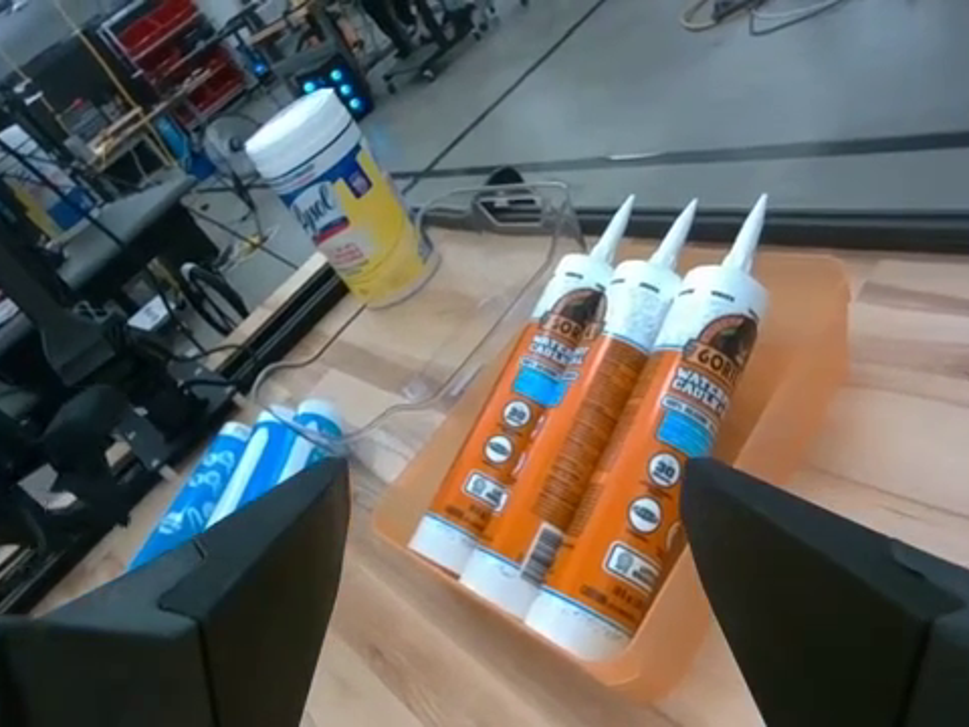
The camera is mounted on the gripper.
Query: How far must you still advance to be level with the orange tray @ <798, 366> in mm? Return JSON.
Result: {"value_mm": 196}
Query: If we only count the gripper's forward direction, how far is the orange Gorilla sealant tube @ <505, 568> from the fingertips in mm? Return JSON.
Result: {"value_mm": 180}
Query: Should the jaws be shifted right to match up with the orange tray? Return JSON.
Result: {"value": true}
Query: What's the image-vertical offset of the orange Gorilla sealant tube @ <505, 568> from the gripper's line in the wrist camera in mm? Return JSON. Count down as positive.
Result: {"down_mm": 164}
